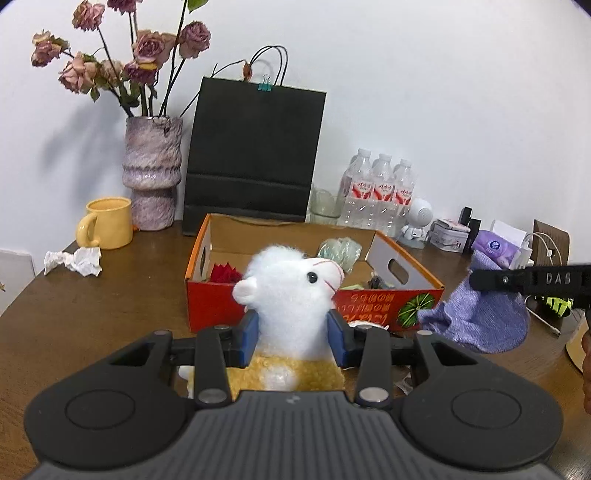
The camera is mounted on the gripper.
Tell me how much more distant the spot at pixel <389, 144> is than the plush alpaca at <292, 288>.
The spot at pixel <389, 144> is farther by 53.2 cm.
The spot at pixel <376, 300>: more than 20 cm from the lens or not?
Yes
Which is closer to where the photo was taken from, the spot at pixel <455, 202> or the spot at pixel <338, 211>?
It's the spot at pixel <338, 211>.
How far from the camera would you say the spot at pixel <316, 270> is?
That's 15.0 cm.
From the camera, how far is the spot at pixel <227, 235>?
Somewhere near 48.6 cm.
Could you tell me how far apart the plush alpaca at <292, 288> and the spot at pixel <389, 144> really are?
The distance is about 65.8 cm.
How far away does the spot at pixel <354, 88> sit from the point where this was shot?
59.6 cm, roughly.
